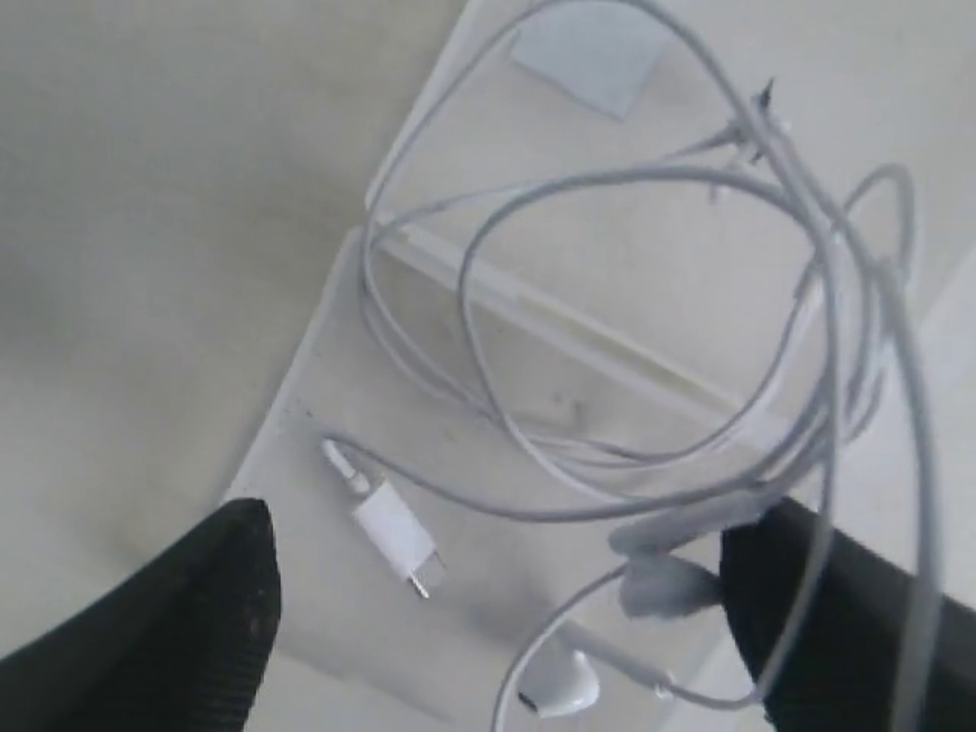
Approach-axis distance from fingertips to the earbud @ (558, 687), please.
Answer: Roughly 2.5 centimetres.
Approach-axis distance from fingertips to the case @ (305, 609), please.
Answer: Roughly 3.2 centimetres.
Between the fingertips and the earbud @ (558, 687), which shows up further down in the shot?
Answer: The earbud @ (558, 687) is further down in the shot.
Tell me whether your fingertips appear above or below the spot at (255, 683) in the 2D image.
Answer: In the 2D image, the fingertips are above the spot at (255, 683).
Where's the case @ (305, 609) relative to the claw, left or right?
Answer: Hmm, left.
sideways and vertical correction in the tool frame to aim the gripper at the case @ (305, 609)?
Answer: It's 4.0 centimetres left and 3.8 centimetres down in the gripper's frame.
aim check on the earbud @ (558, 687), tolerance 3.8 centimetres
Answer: No.
